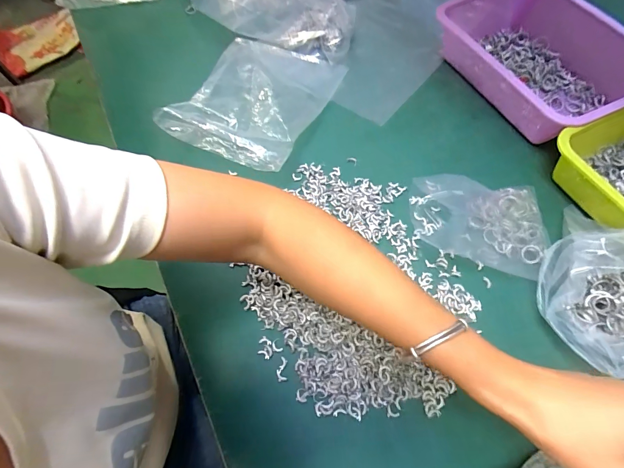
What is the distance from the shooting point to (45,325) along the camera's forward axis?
20.1 cm

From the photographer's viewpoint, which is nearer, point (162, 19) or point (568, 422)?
point (568, 422)

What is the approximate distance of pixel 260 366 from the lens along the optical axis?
0.38 meters

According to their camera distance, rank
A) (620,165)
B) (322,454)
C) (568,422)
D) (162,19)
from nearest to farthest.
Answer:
1. (568,422)
2. (322,454)
3. (620,165)
4. (162,19)

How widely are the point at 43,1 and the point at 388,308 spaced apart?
2645 mm

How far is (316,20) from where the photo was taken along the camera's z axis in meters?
0.62

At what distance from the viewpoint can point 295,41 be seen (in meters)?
0.62

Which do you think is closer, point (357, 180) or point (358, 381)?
point (358, 381)

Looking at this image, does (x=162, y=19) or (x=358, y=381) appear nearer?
(x=358, y=381)

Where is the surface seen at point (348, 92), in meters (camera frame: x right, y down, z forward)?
(0.064, -0.247, 0.591)

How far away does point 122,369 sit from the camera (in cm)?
24.7

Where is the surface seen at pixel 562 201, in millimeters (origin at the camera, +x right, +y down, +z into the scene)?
(346, -45, 466)

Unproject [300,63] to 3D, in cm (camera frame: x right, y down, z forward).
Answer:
(-2.1, -30.3, 60.2)

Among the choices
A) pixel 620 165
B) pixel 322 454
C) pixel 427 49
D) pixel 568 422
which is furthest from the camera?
pixel 427 49

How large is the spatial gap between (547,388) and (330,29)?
2.003ft

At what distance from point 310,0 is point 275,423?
0.71 meters

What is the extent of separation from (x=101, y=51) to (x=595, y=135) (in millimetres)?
957

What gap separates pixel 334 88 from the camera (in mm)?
591

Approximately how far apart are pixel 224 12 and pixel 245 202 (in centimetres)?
49.6

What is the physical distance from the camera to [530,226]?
429 millimetres

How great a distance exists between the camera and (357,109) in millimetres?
573

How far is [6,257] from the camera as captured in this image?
7.29 inches

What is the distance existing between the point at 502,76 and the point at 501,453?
50.3 cm
